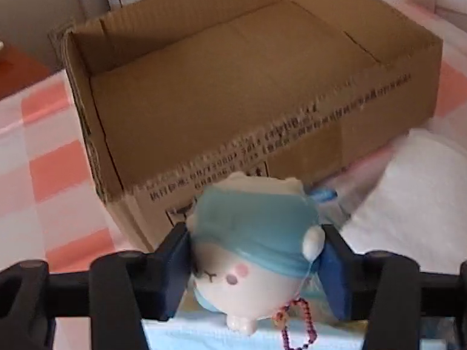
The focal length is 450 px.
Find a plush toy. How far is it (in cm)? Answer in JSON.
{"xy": [255, 232], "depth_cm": 12.4}
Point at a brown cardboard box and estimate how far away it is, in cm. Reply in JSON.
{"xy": [266, 65], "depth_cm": 42.2}
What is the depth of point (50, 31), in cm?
100.3
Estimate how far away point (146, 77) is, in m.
0.440
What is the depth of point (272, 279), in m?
0.123
